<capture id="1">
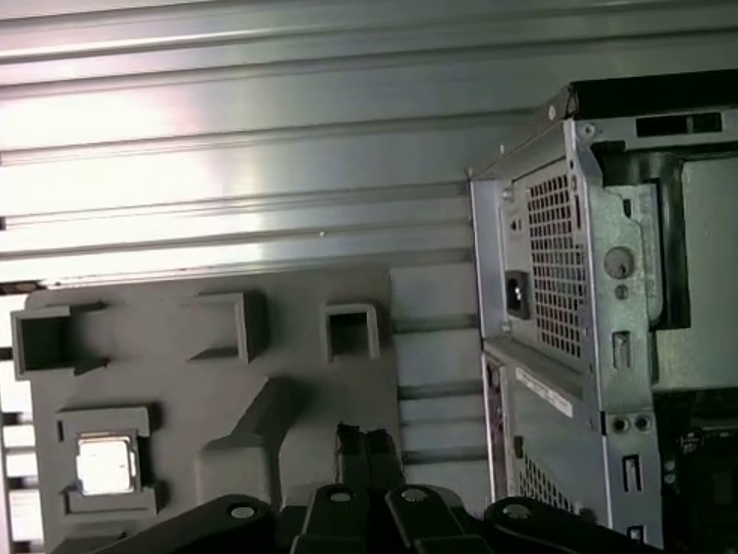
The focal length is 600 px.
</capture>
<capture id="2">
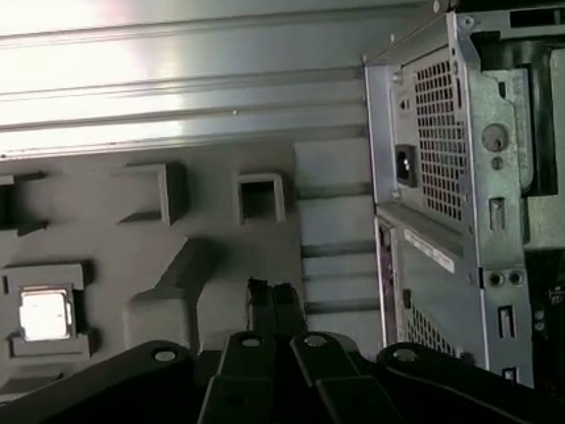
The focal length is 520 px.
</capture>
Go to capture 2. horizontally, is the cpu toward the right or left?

left

